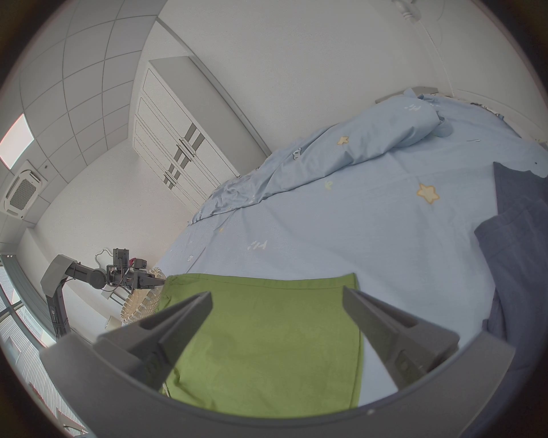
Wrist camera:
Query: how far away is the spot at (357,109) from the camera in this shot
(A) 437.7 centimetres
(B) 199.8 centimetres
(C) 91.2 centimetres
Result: C
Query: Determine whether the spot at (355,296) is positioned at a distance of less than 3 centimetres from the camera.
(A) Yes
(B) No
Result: B
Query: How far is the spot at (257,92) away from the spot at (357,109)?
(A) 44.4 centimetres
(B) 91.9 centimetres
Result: B
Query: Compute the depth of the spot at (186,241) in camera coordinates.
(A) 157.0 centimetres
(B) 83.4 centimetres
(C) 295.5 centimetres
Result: B
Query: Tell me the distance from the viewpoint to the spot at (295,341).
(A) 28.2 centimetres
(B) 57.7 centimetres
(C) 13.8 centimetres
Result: C
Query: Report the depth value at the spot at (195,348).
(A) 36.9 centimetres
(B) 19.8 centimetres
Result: B
